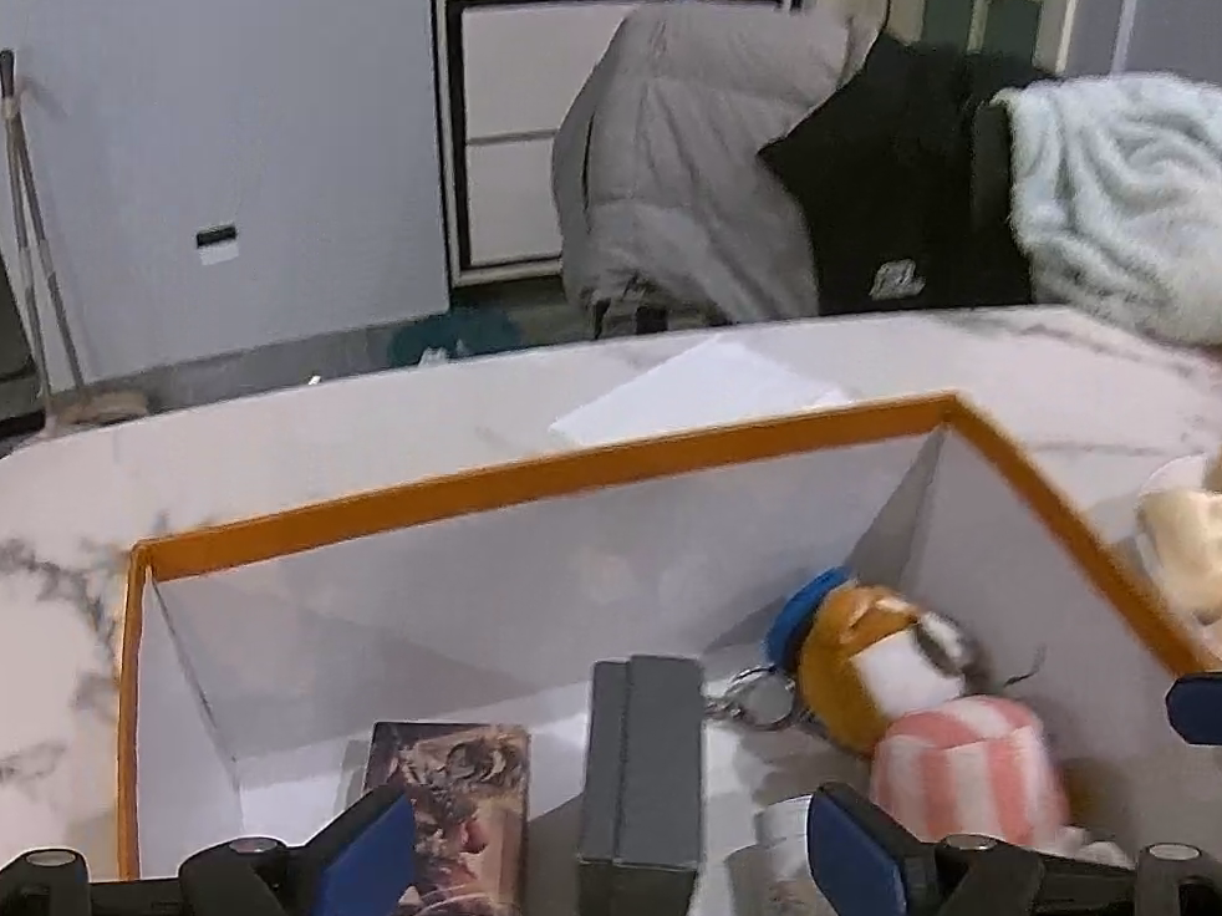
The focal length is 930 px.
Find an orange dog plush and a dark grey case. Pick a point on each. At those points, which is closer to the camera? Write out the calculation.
Orange dog plush: pixel (866, 645), depth ≈ 31.0 cm
Dark grey case: pixel (640, 780), depth ≈ 25.4 cm
Comparison: 25.4 < 31.0
Closer: dark grey case
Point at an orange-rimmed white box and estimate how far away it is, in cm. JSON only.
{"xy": [566, 477], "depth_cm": 29.8}
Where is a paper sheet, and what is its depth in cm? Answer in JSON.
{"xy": [704, 388], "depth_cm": 53.6}
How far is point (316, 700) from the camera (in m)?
0.323
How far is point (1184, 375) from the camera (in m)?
0.593
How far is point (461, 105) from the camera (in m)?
1.680
